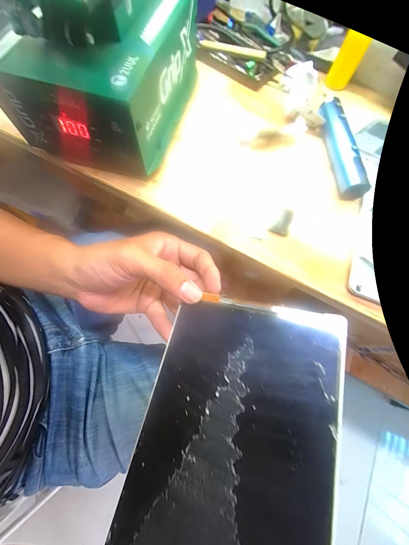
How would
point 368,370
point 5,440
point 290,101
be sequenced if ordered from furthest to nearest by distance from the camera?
point 368,370
point 290,101
point 5,440

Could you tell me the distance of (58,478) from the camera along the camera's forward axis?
11.50 inches

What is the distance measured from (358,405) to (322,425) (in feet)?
3.061

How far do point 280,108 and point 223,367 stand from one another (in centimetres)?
40.1

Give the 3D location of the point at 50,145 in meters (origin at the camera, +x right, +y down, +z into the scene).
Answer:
(-0.178, -0.147, 0.243)

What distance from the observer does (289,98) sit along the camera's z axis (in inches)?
12.77

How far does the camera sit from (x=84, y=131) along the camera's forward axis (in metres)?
0.217

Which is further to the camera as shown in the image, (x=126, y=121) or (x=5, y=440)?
(x=5, y=440)

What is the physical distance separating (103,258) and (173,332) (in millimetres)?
78

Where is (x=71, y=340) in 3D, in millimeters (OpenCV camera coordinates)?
(-212, 108, 334)

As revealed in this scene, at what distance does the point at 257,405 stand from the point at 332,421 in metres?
0.039

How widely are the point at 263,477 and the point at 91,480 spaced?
31.8cm

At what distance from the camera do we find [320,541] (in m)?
0.095

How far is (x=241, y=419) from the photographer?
0.125 m

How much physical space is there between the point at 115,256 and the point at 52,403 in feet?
0.926

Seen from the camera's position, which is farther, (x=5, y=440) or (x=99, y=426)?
(x=99, y=426)

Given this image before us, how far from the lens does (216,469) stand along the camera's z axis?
119 millimetres

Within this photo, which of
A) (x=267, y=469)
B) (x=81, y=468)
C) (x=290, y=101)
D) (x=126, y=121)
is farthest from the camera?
(x=290, y=101)

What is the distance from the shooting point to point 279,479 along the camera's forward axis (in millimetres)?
108

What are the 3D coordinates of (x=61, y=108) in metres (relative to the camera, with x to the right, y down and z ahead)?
(-0.135, -0.154, 0.198)

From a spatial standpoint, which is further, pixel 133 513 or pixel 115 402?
pixel 115 402

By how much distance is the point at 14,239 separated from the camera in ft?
0.686

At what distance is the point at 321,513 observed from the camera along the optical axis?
98mm
